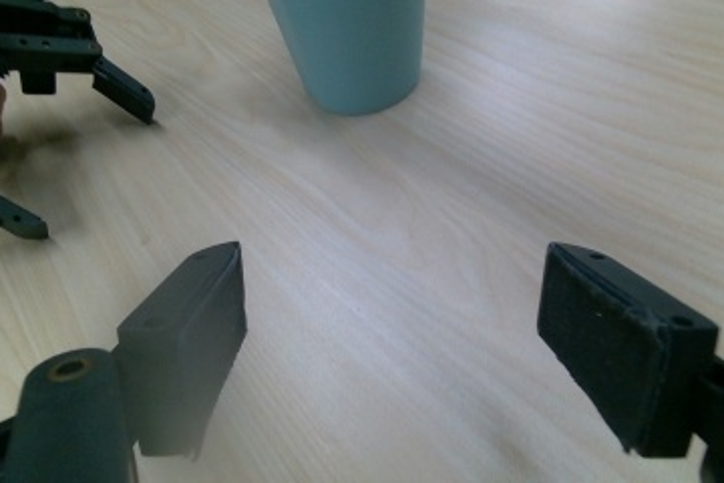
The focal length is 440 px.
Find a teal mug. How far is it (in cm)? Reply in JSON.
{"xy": [352, 39], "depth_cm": 20.8}
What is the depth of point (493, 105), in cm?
23.6
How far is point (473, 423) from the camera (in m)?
0.144
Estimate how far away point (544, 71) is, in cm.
24.6
